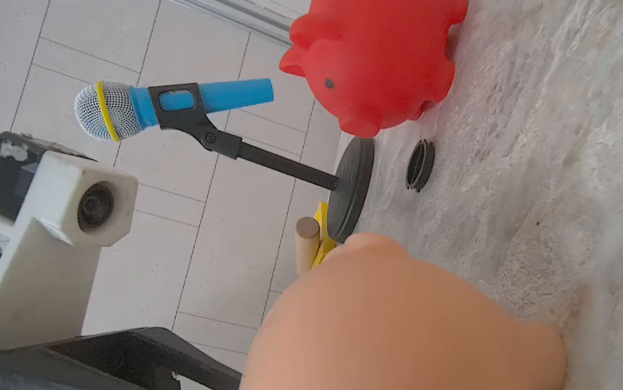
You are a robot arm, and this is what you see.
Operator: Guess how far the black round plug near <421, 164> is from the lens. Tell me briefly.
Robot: Estimated at 0.355 m.
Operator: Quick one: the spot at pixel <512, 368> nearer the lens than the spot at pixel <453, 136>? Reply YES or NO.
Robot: YES
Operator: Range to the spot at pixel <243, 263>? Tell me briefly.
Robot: Estimated at 0.814 m.
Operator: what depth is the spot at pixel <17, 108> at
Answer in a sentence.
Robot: I'd estimate 0.813 m.
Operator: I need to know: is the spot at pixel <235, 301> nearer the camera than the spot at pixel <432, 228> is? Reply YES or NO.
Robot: NO
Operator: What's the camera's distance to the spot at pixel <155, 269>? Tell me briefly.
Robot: About 0.797 m from the camera.
